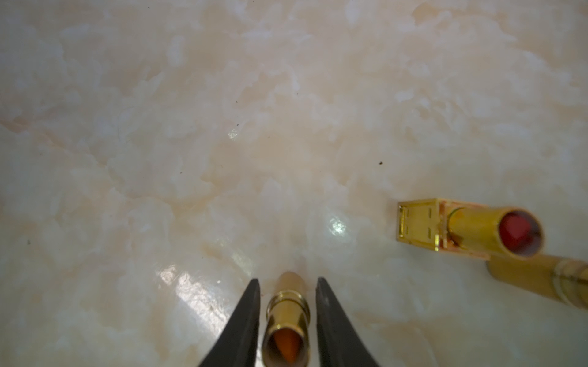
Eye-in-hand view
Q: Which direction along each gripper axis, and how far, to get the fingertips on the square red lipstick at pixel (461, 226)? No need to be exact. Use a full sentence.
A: The move that takes the tool tip to the square red lipstick at pixel (461, 226), in its own frame, is 7 cm to the right, 3 cm up and 0 cm forward.
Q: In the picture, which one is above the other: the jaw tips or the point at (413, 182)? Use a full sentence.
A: In the picture, the point at (413, 182) is above the jaw tips.
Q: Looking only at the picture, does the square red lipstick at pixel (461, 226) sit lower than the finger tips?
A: No.
